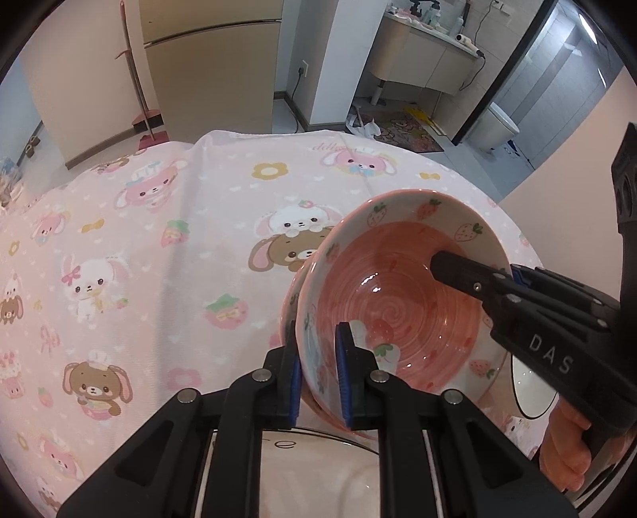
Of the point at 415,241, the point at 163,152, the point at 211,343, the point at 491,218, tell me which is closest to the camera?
the point at 415,241

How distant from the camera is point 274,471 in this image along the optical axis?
119mm

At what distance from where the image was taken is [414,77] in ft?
3.421

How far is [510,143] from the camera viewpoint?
2.102 meters

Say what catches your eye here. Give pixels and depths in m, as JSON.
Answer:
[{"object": "desk", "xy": [179, 239], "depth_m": 0.178}, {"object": "strawberry bowl", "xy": [398, 303], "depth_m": 0.150}, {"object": "white plate", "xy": [311, 470], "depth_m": 0.121}]

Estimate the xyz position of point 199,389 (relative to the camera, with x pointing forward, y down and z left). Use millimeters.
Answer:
(145, 89, 85)

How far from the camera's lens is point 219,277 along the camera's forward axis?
7.08 inches

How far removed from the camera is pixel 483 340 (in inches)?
4.61

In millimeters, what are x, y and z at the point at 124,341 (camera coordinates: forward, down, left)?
(144, 60, 153)

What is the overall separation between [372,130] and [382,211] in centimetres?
158.0

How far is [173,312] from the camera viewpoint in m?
0.161

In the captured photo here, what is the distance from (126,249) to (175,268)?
0.061 m

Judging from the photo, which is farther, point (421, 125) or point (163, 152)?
point (421, 125)

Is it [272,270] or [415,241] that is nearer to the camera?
[415,241]

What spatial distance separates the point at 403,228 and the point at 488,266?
0.054 meters

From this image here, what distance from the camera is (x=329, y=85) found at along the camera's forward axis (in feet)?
3.309

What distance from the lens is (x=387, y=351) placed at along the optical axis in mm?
145

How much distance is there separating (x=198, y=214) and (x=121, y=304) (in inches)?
4.13
